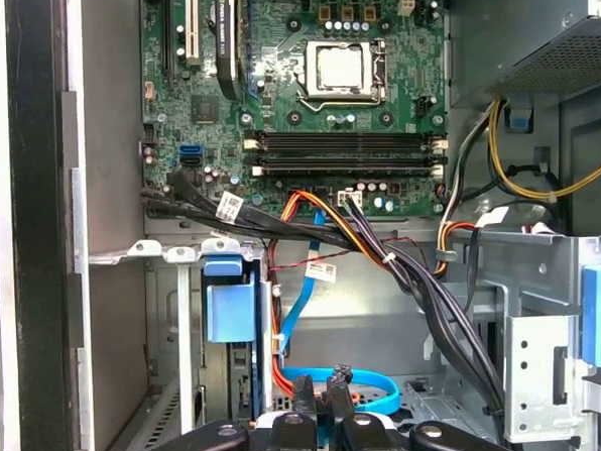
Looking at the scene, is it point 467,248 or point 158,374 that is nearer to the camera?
point 467,248

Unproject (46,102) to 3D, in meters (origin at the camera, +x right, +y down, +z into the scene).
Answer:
(-0.102, -0.049, 0.159)

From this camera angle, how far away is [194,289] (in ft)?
0.615

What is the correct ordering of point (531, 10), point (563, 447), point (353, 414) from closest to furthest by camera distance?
point (353, 414), point (563, 447), point (531, 10)

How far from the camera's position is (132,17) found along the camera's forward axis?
0.993 feet

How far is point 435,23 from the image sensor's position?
13.12 inches

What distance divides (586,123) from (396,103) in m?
0.153

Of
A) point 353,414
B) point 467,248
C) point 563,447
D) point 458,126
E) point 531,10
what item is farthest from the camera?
point 458,126

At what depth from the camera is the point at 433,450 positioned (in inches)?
3.86

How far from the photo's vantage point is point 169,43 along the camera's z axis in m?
0.309

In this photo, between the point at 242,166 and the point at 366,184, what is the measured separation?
0.100 m

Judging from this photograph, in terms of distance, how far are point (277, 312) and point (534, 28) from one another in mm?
233

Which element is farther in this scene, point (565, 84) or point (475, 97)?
point (475, 97)

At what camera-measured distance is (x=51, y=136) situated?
0.159 meters

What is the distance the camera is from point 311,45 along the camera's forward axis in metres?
0.320

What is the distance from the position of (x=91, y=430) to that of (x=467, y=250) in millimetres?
253

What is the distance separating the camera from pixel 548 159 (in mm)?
351

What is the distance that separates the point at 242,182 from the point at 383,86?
0.138m

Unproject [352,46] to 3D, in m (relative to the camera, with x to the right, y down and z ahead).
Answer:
(0.042, -0.143, 0.324)

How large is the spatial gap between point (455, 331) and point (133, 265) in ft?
0.762

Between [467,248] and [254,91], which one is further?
[254,91]

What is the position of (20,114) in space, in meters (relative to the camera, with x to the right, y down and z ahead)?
(-0.112, -0.044, 0.158)

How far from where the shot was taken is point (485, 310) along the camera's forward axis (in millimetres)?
341
